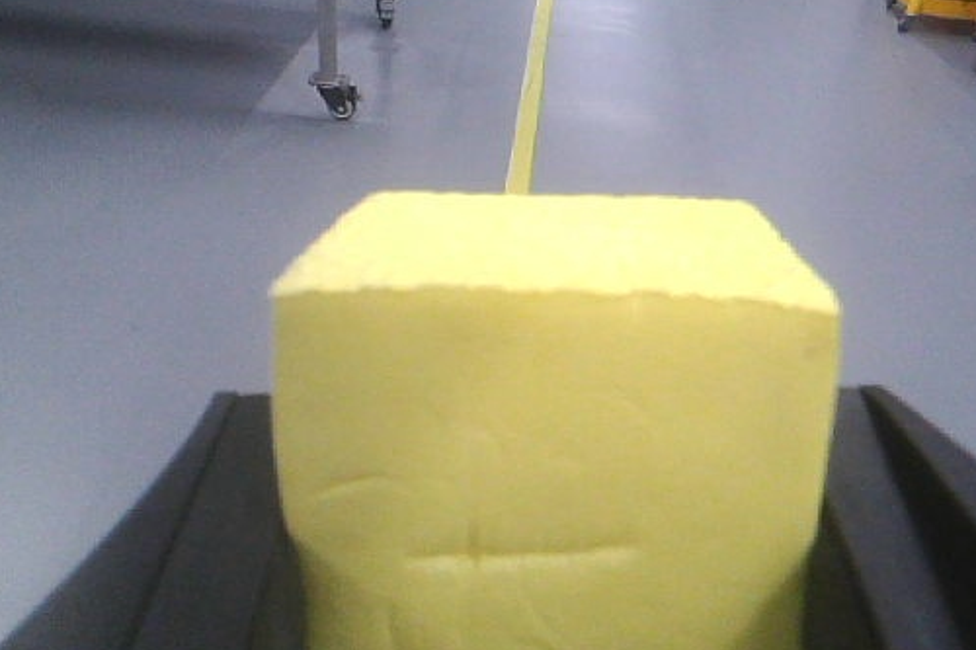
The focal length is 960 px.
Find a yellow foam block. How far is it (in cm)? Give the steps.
Position in the image: (555, 408)
Endpoints: (276, 443), (826, 443)
Apparent span = 826 - 276 = 550 px
Physical span ~ 5.0 cm
Depth = focal length * physical span / apparent span = 960 * 5.0 / 550 = 8.7 cm
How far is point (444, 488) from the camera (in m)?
0.087
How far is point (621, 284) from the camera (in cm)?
8.6
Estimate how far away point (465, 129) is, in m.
2.409
